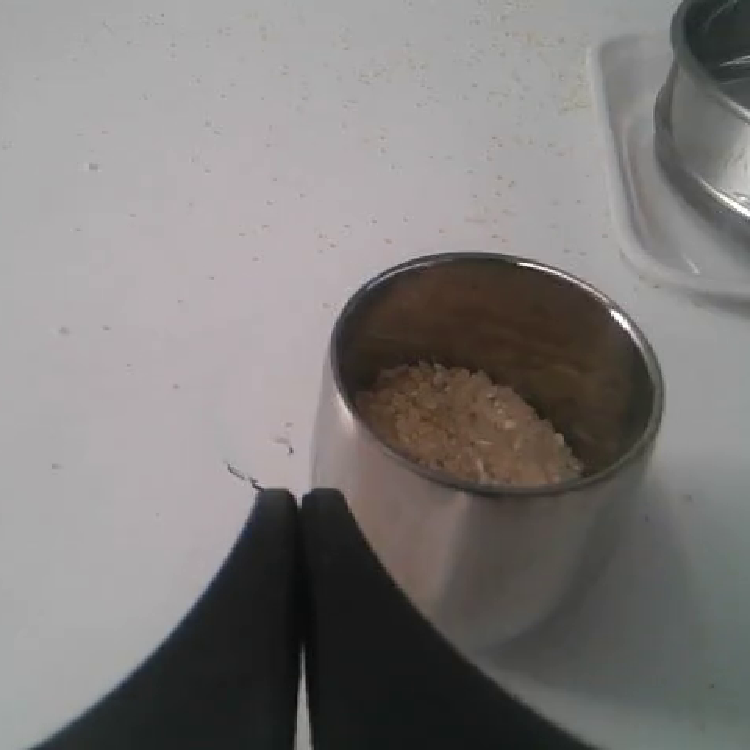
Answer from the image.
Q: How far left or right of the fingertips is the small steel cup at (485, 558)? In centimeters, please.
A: 3.6cm to the right, roughly.
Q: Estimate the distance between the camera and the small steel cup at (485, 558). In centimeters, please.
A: The camera is 14.9cm from the small steel cup at (485, 558).
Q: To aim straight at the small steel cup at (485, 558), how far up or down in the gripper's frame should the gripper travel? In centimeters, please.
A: Moving 2.0cm down aligns it.
